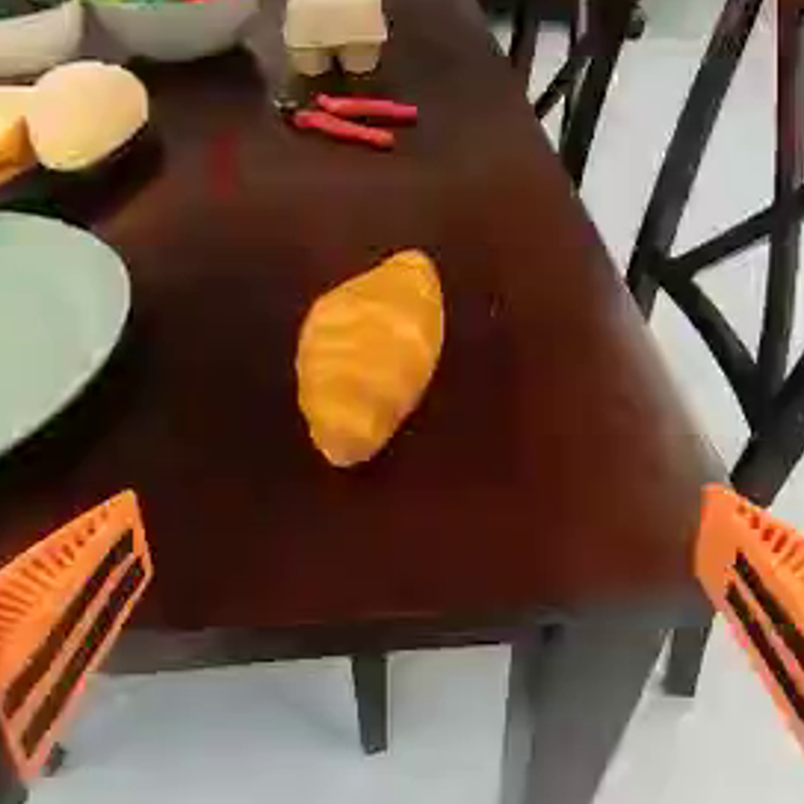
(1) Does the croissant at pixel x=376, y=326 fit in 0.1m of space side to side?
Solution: yes
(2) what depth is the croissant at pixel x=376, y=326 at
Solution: I'd estimate 0.32m.
